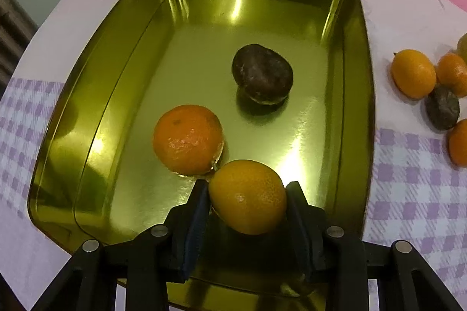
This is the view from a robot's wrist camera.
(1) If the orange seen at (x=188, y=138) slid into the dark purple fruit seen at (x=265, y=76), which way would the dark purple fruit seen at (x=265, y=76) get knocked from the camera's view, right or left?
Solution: right
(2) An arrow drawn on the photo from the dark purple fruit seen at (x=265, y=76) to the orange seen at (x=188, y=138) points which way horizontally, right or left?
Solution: left
